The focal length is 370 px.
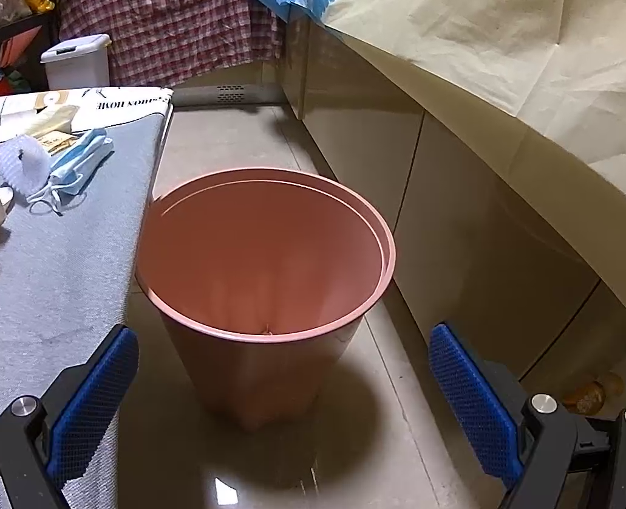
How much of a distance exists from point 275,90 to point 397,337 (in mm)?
1100

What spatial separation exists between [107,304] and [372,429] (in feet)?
1.33

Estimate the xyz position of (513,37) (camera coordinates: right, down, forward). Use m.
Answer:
(0.141, -0.143, 0.197)

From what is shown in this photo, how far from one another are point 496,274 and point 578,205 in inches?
6.61

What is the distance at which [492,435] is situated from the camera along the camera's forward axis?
2.80 inches

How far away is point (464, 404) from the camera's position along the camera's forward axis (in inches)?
3.48

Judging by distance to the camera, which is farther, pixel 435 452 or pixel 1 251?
pixel 435 452

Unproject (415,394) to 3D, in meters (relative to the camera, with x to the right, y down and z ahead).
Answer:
(0.156, 0.212, 0.520)

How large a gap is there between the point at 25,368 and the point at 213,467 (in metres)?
0.32

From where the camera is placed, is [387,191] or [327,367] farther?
[387,191]

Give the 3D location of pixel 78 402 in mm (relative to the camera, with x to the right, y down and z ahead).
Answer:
(-52, 35, 68)

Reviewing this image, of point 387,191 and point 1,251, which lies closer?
point 1,251

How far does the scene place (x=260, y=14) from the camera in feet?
3.44

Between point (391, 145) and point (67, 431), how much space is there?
0.53 meters

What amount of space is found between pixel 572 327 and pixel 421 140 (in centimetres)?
29.1

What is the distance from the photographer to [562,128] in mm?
165

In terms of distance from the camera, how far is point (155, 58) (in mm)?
1078

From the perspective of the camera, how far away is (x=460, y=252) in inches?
15.40

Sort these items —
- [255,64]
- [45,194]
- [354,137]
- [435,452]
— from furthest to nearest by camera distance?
[255,64] → [354,137] → [435,452] → [45,194]

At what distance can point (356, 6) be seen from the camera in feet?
1.37

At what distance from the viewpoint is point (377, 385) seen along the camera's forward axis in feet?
1.74

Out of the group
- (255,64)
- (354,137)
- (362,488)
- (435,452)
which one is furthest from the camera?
(255,64)

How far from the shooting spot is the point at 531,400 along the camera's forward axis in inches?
2.77
